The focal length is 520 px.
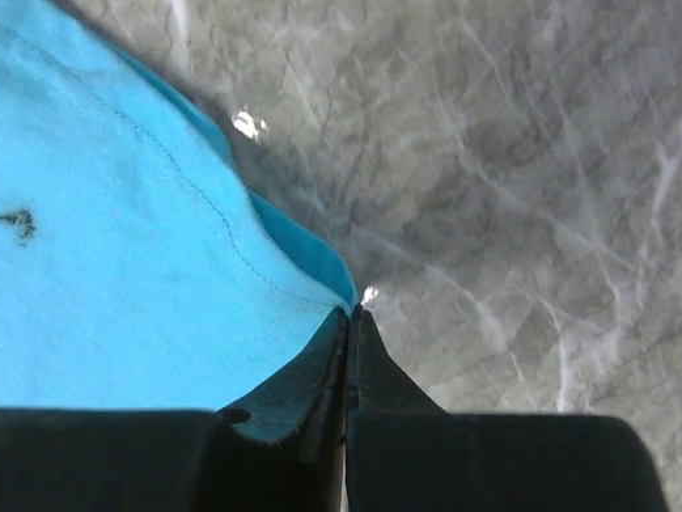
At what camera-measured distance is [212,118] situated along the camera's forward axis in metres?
0.150

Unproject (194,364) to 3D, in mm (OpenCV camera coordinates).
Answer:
(-51, 38, 181)

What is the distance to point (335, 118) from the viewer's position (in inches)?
5.74

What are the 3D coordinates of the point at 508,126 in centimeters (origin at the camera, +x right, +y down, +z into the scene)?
(4.7, -3.6, 14.1)

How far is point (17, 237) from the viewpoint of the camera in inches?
6.68

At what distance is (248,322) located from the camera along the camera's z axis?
0.170 m

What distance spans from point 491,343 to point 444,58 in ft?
0.298

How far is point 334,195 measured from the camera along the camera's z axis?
0.508 ft

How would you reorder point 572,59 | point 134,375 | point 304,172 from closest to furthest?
point 572,59 < point 304,172 < point 134,375

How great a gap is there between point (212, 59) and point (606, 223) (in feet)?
0.402

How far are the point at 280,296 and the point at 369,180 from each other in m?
0.046

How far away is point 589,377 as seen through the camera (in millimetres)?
168

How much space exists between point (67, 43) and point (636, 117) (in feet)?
0.516

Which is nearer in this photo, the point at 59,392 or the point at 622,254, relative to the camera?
the point at 622,254

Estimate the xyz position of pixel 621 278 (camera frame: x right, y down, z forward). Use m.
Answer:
(0.087, 0.007, 0.154)

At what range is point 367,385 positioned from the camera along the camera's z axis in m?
0.089

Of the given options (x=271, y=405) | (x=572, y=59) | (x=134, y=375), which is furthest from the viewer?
(x=134, y=375)

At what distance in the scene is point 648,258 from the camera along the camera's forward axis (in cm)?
15.0

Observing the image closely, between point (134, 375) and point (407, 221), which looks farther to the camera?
point (134, 375)

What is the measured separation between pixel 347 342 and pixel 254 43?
85mm

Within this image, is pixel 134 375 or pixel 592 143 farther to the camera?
pixel 134 375

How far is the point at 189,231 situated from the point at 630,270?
0.136 metres

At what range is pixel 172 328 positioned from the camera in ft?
0.578
